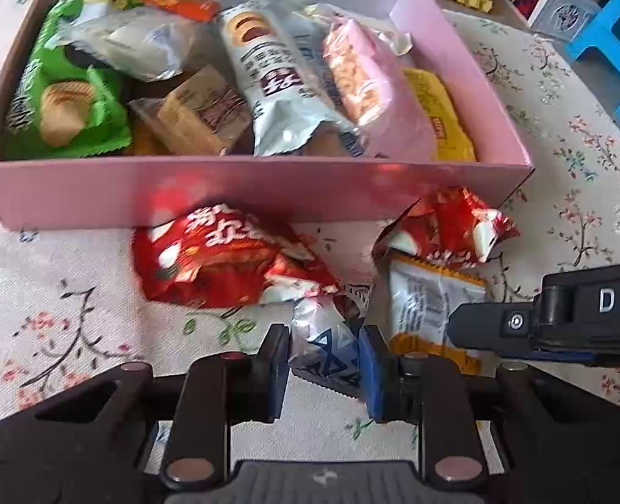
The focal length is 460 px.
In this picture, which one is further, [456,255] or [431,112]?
[431,112]

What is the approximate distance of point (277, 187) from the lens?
0.573ft

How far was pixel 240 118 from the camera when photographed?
0.190 meters

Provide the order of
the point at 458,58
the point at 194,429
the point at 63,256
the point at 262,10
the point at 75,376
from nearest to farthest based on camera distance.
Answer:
the point at 194,429 < the point at 75,376 < the point at 63,256 < the point at 262,10 < the point at 458,58

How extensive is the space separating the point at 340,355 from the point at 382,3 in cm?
27.5

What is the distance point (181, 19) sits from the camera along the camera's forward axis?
20.0cm

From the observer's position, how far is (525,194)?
0.826 ft

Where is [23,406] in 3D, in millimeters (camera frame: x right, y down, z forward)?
(-102, 56, 132)

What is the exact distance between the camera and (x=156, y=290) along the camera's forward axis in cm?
15.3

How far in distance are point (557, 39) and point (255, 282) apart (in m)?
1.381

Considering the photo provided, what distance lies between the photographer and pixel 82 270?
0.164 m

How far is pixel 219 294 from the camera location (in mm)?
160

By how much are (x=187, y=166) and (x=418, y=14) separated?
22.3cm

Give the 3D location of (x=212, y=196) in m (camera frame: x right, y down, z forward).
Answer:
(-0.037, -0.021, 0.170)

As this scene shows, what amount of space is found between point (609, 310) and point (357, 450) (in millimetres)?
106

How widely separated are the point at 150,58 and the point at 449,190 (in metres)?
0.135

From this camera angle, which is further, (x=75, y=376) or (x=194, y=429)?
(x=75, y=376)

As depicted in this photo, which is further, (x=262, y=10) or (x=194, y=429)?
(x=262, y=10)

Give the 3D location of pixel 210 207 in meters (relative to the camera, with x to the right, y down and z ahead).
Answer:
(-0.039, -0.017, 0.175)

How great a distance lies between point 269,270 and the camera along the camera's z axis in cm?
16.1

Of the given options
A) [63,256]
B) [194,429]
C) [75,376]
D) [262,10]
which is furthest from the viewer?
[262,10]

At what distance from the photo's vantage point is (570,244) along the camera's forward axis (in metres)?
0.240

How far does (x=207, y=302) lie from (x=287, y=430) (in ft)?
0.180
